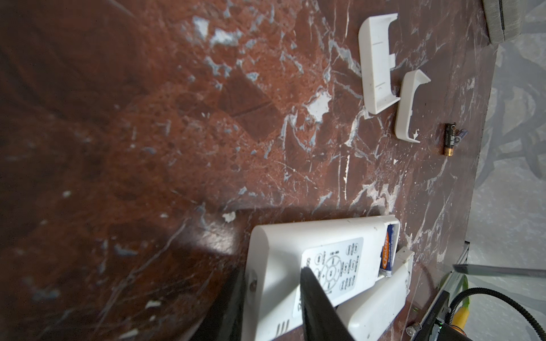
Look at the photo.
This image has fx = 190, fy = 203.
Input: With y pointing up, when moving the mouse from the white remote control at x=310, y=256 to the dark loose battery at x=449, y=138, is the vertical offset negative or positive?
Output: positive
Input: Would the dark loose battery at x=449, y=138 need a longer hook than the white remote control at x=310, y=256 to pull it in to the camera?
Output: yes
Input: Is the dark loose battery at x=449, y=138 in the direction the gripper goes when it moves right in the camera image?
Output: yes
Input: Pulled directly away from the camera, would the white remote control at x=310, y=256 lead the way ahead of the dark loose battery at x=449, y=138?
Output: no
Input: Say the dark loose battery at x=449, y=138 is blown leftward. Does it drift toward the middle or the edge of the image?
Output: the middle
